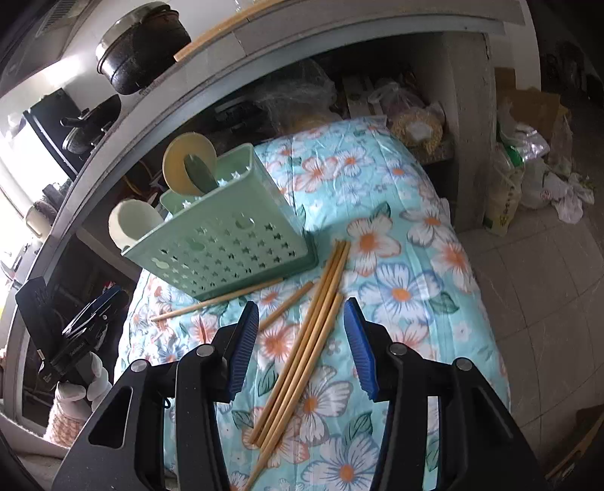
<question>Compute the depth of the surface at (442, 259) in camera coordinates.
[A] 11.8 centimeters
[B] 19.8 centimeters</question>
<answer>[B] 19.8 centimeters</answer>
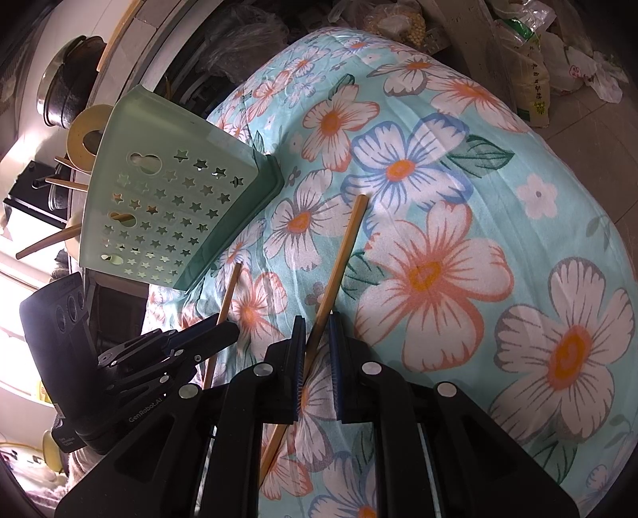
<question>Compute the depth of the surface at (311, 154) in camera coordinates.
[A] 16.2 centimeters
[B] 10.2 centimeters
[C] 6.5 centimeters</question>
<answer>[A] 16.2 centimeters</answer>
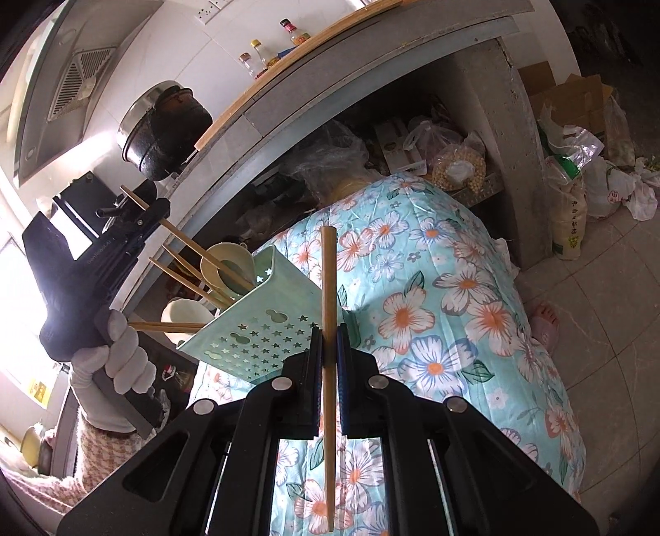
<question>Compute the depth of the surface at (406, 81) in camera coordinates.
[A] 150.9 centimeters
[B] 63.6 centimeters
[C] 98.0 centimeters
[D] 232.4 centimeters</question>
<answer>[B] 63.6 centimeters</answer>
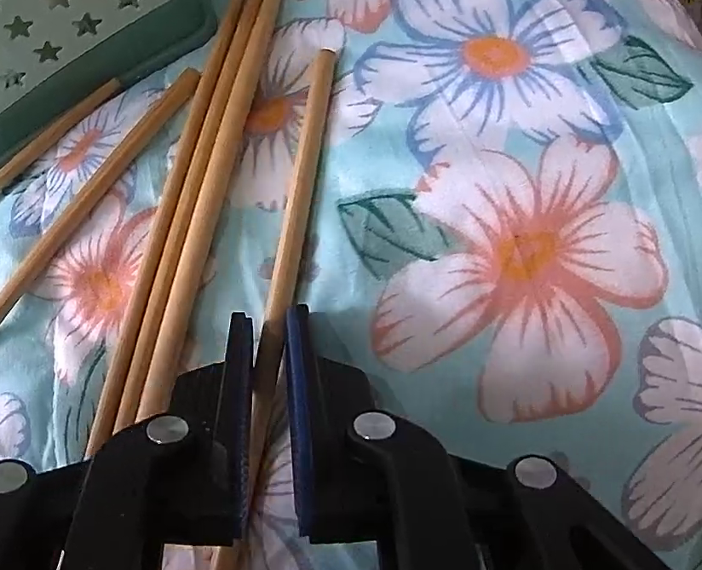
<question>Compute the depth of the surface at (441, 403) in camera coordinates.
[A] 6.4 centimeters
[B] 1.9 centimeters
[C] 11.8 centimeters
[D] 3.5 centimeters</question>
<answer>[C] 11.8 centimeters</answer>
